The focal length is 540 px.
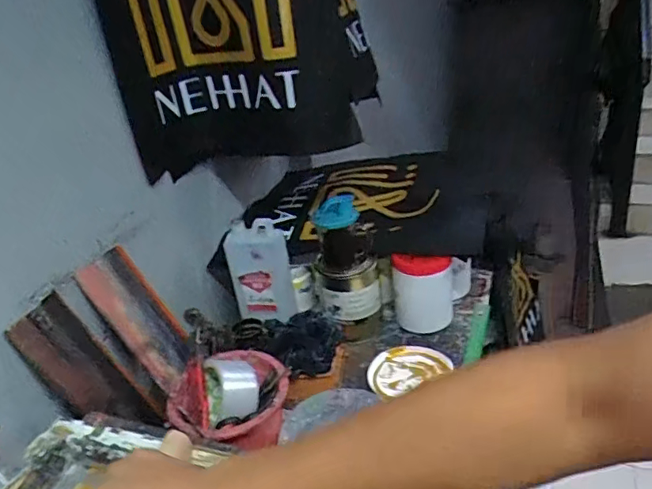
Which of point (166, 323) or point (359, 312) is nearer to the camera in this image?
point (166, 323)

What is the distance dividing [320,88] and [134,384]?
2.191 feet

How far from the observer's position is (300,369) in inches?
32.47

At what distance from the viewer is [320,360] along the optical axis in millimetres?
832

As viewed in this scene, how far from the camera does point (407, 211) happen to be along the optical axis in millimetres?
1090

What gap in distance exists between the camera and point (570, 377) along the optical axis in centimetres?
29.9

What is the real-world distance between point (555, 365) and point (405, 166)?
2.978 ft

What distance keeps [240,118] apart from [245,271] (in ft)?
0.88

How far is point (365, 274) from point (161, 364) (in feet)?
1.16

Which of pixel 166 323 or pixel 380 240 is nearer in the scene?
pixel 166 323

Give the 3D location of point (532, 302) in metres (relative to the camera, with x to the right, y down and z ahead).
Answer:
(0.560, 0.158, 1.479)

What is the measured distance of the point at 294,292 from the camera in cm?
103.8

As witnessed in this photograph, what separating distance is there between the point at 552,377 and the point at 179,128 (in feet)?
2.61

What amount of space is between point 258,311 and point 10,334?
422mm

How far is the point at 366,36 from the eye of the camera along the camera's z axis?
1115 millimetres

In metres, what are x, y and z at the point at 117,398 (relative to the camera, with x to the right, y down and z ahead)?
(-0.279, 0.206, 0.730)

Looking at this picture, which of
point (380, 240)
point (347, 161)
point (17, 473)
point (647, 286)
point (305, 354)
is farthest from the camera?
point (647, 286)

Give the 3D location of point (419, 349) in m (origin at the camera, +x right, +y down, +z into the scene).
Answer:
(0.153, 0.171, 0.890)

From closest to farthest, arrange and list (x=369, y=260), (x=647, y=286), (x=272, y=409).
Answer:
(x=272, y=409) < (x=369, y=260) < (x=647, y=286)

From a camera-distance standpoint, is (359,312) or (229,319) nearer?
(359,312)

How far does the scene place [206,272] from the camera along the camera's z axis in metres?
1.08

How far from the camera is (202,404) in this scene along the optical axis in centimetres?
70.1

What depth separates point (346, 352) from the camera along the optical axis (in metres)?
0.92
